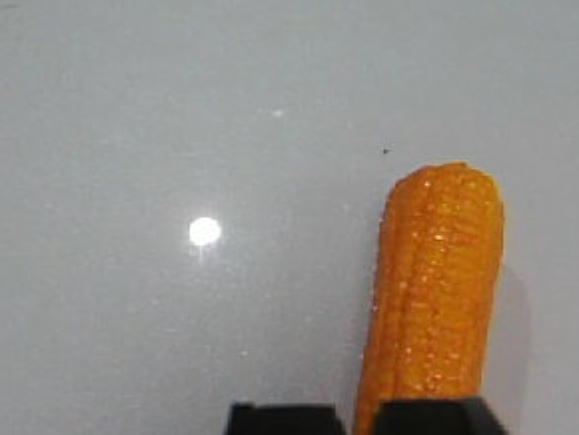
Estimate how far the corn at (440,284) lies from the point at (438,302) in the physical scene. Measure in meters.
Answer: 0.006 m
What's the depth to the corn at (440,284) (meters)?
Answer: 0.321 m
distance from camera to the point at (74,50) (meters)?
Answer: 0.448 m
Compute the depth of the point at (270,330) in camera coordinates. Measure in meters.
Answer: 0.366 m
